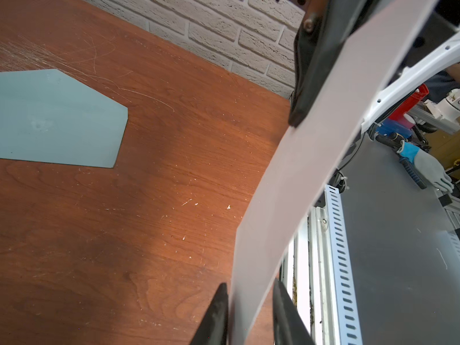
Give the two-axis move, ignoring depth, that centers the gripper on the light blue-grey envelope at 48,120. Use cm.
left by 32.1 / up by 2.9
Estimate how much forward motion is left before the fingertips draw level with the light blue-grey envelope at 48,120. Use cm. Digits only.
26.0
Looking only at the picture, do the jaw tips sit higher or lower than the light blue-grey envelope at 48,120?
lower
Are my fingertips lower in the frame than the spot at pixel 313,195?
yes
